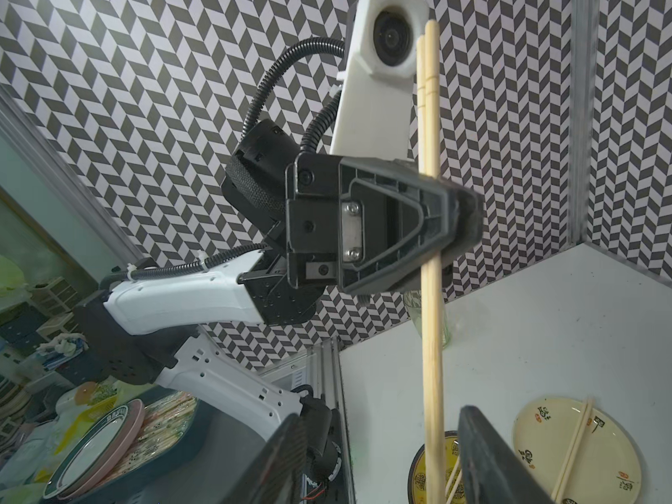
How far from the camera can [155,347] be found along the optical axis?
0.373m

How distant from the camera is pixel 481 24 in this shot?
1.661 ft

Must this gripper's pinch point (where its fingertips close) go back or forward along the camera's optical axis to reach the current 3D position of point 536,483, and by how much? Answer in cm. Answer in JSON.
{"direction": "back", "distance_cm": 4.3}

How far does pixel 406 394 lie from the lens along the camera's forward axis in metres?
0.551

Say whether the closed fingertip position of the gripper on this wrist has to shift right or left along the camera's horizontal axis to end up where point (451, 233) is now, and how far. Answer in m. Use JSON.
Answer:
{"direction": "right", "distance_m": 0.026}

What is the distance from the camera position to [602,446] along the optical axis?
35.4 cm

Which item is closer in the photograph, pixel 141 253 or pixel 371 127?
pixel 371 127

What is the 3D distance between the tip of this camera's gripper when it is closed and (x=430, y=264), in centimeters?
5.6

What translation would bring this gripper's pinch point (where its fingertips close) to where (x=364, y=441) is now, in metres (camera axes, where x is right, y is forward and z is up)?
(0.044, 0.418, -0.277)

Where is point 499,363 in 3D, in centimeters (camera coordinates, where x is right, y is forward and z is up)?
(32.6, 52.2, -20.7)

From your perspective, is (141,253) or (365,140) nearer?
(365,140)

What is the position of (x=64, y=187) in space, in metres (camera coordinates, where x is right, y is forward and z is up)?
(-0.468, 0.551, 0.104)

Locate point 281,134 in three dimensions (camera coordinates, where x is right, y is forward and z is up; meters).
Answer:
(-0.040, 0.226, 0.084)

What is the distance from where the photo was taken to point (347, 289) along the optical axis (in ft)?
0.463

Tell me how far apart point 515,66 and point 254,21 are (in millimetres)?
488

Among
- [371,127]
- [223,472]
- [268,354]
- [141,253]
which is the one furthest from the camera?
[268,354]

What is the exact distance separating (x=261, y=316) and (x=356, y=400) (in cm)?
39.4

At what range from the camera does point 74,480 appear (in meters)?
0.615

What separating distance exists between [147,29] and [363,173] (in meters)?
0.558

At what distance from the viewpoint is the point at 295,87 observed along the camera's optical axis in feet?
1.750

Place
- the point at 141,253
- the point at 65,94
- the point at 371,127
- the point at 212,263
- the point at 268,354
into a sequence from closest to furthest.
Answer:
the point at 371,127 < the point at 212,263 < the point at 65,94 < the point at 141,253 < the point at 268,354

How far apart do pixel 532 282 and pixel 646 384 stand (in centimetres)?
29.2

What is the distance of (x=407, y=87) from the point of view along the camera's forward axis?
0.515 feet

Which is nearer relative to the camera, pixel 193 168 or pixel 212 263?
pixel 212 263

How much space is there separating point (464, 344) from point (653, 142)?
0.493 metres

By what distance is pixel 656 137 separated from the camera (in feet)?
1.472

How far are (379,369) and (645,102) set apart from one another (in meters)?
0.693
